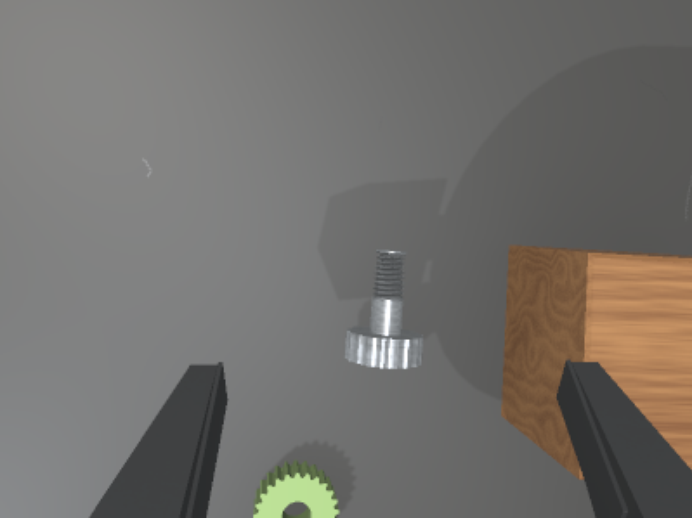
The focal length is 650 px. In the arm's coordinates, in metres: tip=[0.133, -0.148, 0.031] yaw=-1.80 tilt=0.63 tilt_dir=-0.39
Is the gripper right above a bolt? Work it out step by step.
Bolt: at (385, 323)
Going straight down, the gripper lands at: (366, 345)
Offset right in the image ≈ 0.005 m
Offset up in the image ≈ 0.004 m
Image right, in the arm's axes = (cos(yaw), sin(yaw)) = (cos(-1.80), sin(-1.80)) = (-0.227, -0.974)
Image up, in the arm's axes = (-sin(yaw), cos(yaw)) = (0.974, -0.227)
Move = offset right × image right + offset up × image up = 0.005 × (-0.227, -0.974) + 0.004 × (0.974, -0.227) = (0.003, -0.006) m
Target = tip + move = (0.133, -0.148) + (0.003, -0.006) = (0.136, -0.154) m
Length of the move = √(0.003² + (-0.006)²) = 0.007 m
Lined up (within 0.02 m)? 0.007 < 0.02, so yes
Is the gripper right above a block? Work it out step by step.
Block: at (654, 347)
Going straight down, the gripper lands at: (366, 345)
Offset right in the image ≈ 0.056 m
Offset up in the image ≈ 0.004 m
Image right, in the arm's axes = (cos(yaw), sin(yaw)) = (cos(-1.80), sin(-1.80)) = (-0.227, -0.974)
Image up, in the arm's axes = (-sin(yaw), cos(yaw)) = (0.974, -0.227)
Move = offset right × image right + offset up × image up = 0.056 × (-0.227, -0.974) + 0.004 × (0.974, -0.227) = (-0.009, -0.055) m
Target = tip + move = (0.133, -0.148) + (-0.009, -0.055) = (0.124, -0.203) m
Length of the move = √((-0.009)² + (-0.055)²) = 0.056 m
Lined up (within 0.02 m)? 0.056 ≥ 0.02, so no
